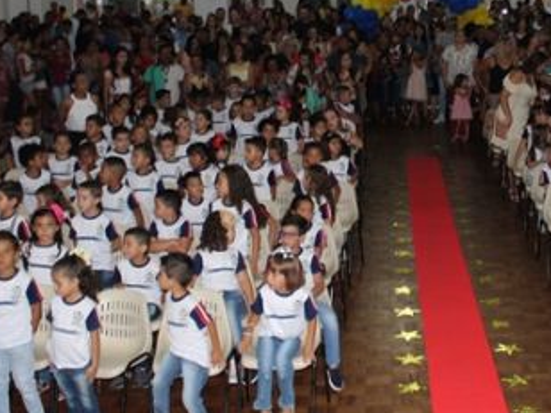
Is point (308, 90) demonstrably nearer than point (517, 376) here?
No

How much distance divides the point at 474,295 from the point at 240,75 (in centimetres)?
511

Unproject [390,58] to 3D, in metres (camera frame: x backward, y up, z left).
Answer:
(-16.37, 2.04, -1.58)

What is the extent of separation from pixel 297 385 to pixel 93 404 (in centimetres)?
132

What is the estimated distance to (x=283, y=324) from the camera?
6202 millimetres

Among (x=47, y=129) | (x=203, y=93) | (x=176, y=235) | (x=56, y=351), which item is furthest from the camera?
(x=47, y=129)

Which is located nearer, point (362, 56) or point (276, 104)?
point (276, 104)

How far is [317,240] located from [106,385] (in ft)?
4.92

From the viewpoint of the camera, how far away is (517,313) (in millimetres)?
8158

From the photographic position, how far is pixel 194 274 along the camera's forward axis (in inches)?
247

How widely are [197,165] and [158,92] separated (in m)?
4.58

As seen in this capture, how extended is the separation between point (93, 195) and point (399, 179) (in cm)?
587

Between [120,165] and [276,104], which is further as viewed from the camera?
[276,104]

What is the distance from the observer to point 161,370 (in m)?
6.21

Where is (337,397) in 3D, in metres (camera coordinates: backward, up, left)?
(-6.82, -1.07, -0.35)

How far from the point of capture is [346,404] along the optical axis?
6.71m

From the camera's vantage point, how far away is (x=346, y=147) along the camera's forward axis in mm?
9582

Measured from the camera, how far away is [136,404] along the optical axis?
6.88 metres

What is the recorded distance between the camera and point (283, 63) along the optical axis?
12.7m

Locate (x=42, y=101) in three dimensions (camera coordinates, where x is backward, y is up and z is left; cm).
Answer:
(-1333, 116, 256)

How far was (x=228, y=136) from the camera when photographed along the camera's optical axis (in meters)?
10.2

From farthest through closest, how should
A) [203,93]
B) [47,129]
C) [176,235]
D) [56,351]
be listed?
[47,129], [203,93], [176,235], [56,351]

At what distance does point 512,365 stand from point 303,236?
1.52 m
